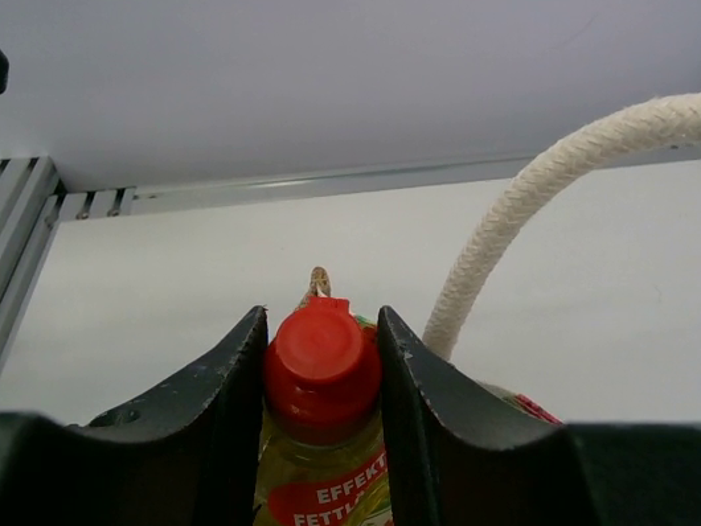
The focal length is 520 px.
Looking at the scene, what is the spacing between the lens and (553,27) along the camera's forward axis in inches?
19.11

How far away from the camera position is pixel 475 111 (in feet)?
1.767

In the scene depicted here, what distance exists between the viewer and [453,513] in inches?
2.42

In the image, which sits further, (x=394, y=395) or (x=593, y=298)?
(x=593, y=298)

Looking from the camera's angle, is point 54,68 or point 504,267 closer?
point 504,267

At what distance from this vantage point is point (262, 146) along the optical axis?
53.8 cm

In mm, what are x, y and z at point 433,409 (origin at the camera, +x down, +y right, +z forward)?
(22, 13, 80)

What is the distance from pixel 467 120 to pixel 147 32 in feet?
1.064

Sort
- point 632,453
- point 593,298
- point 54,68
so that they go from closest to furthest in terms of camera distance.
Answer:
point 632,453 → point 593,298 → point 54,68

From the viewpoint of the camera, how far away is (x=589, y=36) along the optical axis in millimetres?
496

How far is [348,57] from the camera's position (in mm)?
483

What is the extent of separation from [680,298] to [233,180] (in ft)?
1.343

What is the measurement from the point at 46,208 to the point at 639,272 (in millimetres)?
524

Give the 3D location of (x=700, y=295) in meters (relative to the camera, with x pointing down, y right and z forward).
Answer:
(0.024, 0.256, 0.383)

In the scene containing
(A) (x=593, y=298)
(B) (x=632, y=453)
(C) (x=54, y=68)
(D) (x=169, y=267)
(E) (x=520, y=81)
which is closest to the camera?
(B) (x=632, y=453)

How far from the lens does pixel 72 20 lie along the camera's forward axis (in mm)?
433

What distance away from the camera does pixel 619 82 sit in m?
0.535

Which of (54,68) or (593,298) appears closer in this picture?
(593,298)

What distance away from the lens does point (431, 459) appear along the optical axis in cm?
7.1

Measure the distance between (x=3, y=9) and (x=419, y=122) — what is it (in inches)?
15.43

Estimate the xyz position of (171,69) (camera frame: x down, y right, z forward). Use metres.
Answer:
(-0.181, -0.167, 0.472)

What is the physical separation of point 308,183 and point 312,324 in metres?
0.422

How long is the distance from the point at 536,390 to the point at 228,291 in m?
0.227
